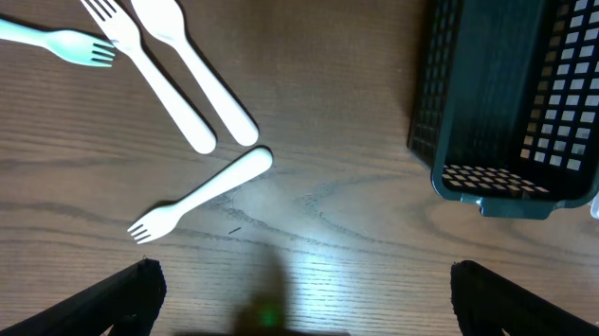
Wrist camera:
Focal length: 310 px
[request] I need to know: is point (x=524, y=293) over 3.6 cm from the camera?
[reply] yes
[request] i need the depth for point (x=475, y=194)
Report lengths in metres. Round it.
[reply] ~0.21 m
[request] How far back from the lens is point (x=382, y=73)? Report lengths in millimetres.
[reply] ~280 mm
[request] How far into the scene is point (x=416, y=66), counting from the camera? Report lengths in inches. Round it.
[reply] ~11 in
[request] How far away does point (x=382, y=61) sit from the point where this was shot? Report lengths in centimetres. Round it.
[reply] ~28 cm
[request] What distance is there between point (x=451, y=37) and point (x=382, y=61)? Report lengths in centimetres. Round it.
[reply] ~7 cm
